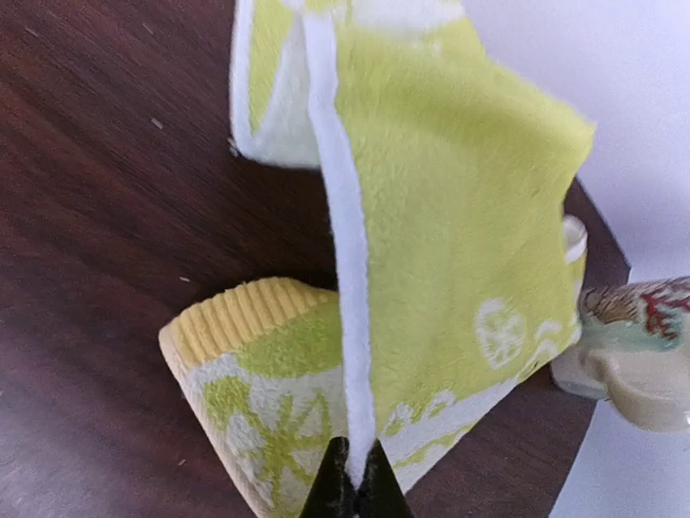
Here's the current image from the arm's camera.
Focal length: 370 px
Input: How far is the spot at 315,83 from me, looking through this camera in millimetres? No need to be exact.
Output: 129 millimetres
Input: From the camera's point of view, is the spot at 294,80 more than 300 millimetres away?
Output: no
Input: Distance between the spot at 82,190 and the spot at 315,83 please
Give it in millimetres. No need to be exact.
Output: 95 millimetres
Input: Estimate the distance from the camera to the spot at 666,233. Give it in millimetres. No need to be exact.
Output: 226 millimetres
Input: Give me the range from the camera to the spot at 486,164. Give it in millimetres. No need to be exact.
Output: 158 millimetres
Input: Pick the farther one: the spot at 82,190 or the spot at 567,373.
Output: the spot at 567,373
